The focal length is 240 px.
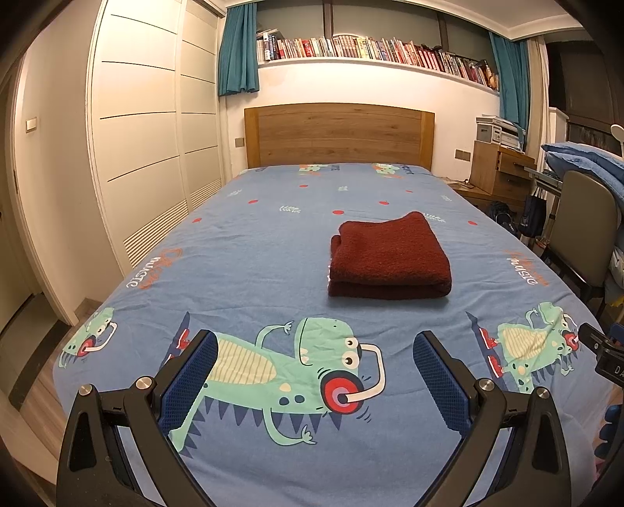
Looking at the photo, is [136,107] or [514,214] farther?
[514,214]

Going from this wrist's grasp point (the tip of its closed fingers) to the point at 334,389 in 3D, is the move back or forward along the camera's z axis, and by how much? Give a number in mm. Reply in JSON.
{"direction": "forward", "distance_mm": 124}

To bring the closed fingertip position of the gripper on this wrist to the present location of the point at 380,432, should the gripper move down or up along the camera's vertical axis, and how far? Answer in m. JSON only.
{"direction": "down", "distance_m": 0.148}

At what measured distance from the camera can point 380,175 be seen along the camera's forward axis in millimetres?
1347

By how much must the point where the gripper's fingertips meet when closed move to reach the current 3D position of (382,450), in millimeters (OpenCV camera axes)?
(73, 161, 54)

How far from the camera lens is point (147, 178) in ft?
3.306

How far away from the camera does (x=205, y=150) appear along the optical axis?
62.99 inches

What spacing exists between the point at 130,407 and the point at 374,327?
0.327 meters

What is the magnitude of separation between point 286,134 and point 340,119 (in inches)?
17.99

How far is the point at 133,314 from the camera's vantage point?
14.30 inches

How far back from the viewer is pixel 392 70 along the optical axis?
1412 mm

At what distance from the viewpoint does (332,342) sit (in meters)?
0.317

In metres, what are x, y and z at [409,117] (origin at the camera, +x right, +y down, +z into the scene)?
(0.785, -1.170, 1.570)

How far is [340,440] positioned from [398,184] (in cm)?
122.3

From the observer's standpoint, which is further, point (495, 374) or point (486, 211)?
point (486, 211)

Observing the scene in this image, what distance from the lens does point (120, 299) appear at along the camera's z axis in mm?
400

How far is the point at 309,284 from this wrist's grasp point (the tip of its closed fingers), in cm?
30.1

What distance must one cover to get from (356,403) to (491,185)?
2.002m

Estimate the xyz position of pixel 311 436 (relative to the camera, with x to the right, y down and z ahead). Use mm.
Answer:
(-1, 185, 207)

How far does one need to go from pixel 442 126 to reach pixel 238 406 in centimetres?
224.6

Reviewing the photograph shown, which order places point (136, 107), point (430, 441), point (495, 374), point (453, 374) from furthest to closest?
point (136, 107), point (495, 374), point (430, 441), point (453, 374)

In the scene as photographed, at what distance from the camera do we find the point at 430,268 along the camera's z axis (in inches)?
15.00

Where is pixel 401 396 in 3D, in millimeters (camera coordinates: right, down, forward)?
(105, 159, 236)

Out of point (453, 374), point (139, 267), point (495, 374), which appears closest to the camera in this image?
point (453, 374)

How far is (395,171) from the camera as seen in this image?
1523 mm

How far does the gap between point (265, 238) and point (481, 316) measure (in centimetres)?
52.2

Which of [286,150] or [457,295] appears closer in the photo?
[457,295]
